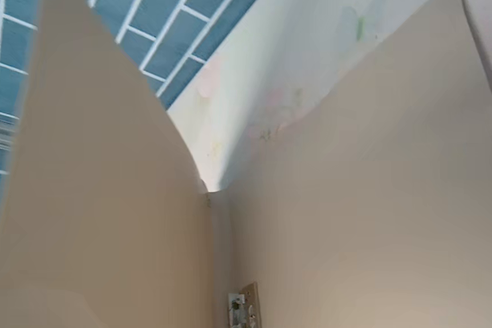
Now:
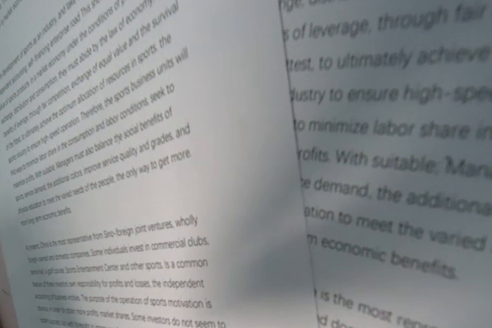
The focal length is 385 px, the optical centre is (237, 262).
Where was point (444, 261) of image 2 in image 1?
out of view
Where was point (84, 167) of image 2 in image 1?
out of view
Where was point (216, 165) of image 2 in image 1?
out of view
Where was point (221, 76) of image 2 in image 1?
out of view
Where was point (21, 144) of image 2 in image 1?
out of view
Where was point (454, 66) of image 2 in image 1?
out of view
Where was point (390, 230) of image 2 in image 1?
out of view
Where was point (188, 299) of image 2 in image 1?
out of view
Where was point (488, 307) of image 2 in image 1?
out of view
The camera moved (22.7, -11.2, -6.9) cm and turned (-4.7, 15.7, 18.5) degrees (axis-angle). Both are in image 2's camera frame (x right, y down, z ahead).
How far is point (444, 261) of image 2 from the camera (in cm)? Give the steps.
Same point in image 1: out of view, so can't triangulate
Estimated depth ≈ 7.9 cm
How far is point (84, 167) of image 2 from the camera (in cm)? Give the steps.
Same point in image 1: out of view, so can't triangulate
Estimated depth ≈ 16.2 cm
